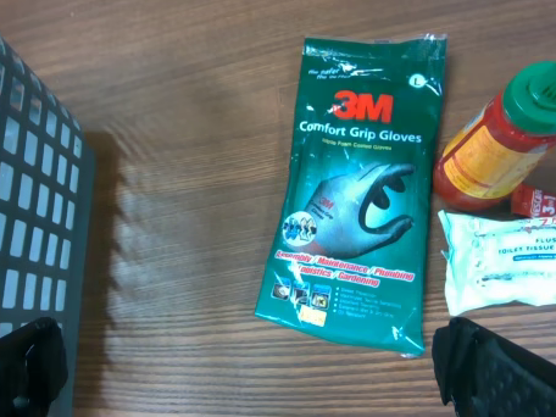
Operator: Which vertical edge of the picture, left or right, is nearest to the green ribbed lid?
Robot: right
Operator: If a perception system reported the green ribbed lid's side relative to the gripper in the camera view with left and right swapped by a bug, which side would it report, right or left?
Robot: left
Operator: Which side of the frame should the arm head for if it wants to avoid the white packet at <538, 262>: left or right?
Robot: left
